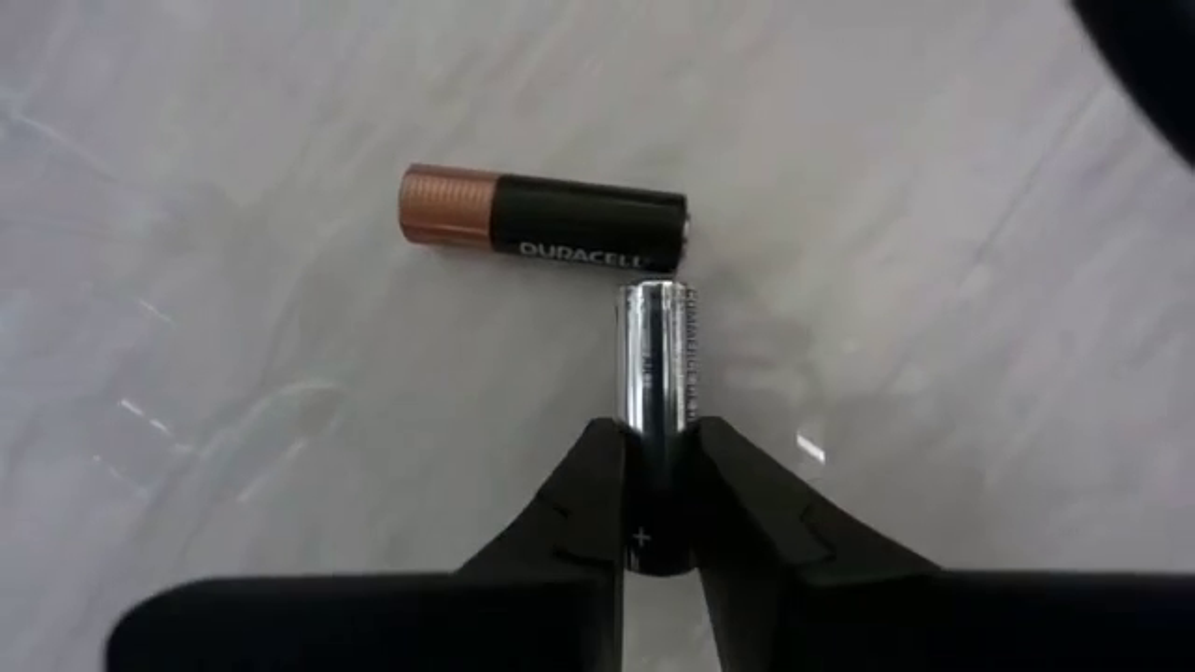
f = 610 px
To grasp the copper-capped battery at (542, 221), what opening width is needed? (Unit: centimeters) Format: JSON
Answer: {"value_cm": 1.4}
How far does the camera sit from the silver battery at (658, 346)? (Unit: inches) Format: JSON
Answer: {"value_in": 3.8}
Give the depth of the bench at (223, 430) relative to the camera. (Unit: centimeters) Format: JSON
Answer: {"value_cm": 12.1}
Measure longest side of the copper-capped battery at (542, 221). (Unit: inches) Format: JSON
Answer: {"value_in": 2.0}
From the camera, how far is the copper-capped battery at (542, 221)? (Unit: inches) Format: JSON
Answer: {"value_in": 4.2}
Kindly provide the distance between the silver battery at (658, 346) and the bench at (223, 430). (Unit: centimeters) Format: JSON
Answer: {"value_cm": 9.0}
